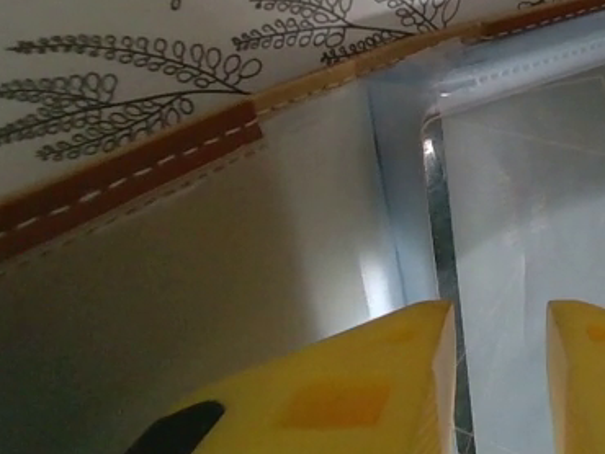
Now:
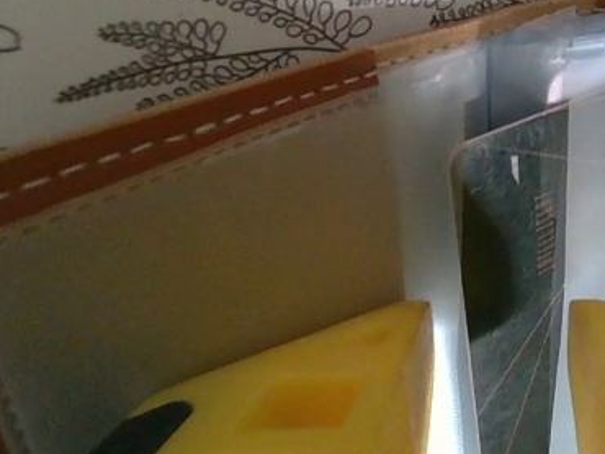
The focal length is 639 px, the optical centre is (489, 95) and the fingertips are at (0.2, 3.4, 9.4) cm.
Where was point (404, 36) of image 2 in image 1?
[283, 82]
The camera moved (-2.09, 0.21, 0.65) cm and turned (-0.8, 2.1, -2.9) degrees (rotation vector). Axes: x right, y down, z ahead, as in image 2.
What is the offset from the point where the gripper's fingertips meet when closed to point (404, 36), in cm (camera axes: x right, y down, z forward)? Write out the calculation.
Match in image 1: (283, 82)
Lens distortion: small
With the camera's turn undone = (283, 82) rotated by (0.8, -2.1, 2.9) degrees = (258, 62)
Disparity in x = 258 - 404 = -146 px
Pixels from centre = 258 - 489 = -231 px
Depth = (focal length * move right - pixels from centre * move ahead) / disparity = (639 * (-2.09) - (-231) * 0.65) / (-146) = (-1335.51 - (-150.15)) / (-146) = -1185.36 / (-146) = 8.1 cm
Right of the camera = (x - centre x) * depth / focal length = (404 - 489) * 8.1 / 639 = -1.1 cm
Down from the camera = (y - centre y) * depth / focal length = (36 - 95) * 8.1 / 639 = -0.7 cm
Offset = (right, down, depth) - fingertips = (-1.1, -0.7, 8.1) - (0.2, 3.4, 9.4) = (-1.3, -4.1, -1.3) cm
Between the fingers? no
